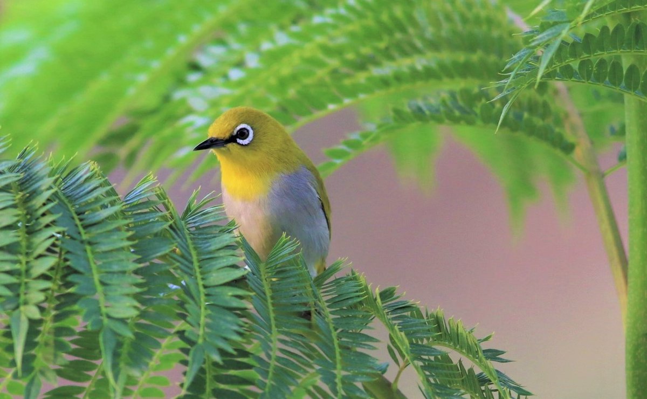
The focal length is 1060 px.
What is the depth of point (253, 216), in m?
0.377
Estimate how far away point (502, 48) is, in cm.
32.9
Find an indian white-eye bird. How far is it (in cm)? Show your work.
Pixel: (269, 184)
Edges: (224, 113), (323, 269)
Apparent size = sqrt((323 - 224)**2 + (269 - 113)**2) = 185 px
Real size ~ 6.7 cm
Distance = focal length * real size / apparent size = 1060 * 6.7 / 185 = 38.4 cm
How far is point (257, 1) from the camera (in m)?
0.378
